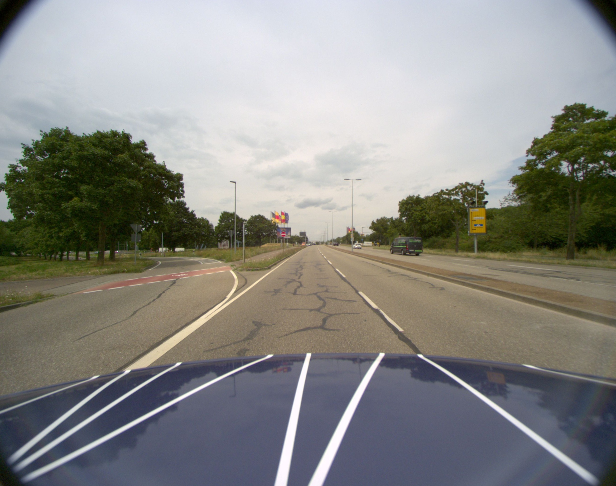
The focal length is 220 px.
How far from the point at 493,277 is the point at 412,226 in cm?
3485

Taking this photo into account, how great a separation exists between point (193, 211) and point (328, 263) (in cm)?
5626

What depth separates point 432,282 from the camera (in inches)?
344

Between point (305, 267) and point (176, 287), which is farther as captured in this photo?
point (305, 267)

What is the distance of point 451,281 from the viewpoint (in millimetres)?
8502

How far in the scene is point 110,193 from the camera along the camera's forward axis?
49.6 ft

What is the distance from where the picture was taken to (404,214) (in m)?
39.1

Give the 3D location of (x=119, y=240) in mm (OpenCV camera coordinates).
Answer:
(-21661, -616, 24745)

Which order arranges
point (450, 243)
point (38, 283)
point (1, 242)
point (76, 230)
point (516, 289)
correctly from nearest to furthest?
point (516, 289), point (38, 283), point (76, 230), point (450, 243), point (1, 242)

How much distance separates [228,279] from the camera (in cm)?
1068

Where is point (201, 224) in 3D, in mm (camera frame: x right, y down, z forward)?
(-30789, -5999, 61916)

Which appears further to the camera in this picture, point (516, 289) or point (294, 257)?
point (294, 257)

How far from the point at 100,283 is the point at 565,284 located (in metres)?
21.3

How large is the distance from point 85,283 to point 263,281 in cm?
965

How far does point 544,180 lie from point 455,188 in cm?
981

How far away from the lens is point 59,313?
606 cm

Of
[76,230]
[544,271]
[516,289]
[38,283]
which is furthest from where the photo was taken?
[76,230]

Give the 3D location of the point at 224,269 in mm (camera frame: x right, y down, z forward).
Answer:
(-5905, 1686, 15007)

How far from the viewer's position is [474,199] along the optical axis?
28.7 metres

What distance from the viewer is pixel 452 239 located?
136 ft

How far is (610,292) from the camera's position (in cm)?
744

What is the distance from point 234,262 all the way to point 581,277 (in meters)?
22.8

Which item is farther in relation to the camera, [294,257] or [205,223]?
[205,223]
